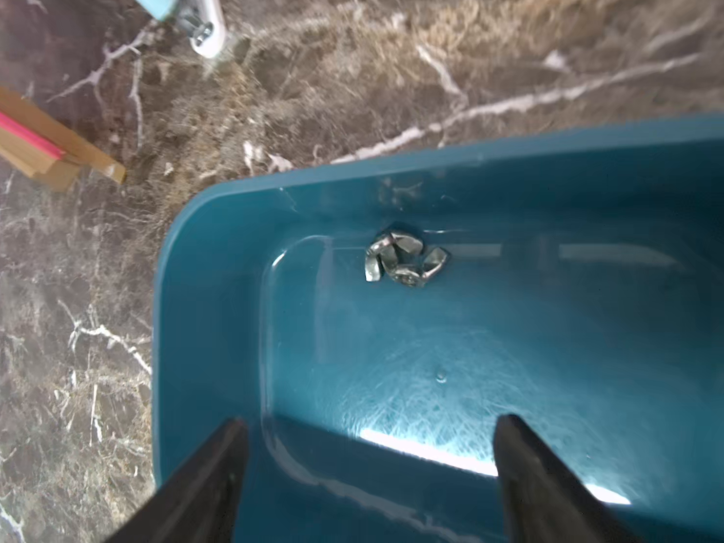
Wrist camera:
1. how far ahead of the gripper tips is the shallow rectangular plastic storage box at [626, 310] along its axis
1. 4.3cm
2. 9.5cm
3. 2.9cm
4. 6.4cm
1
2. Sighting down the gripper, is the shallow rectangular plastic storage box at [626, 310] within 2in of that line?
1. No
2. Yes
1
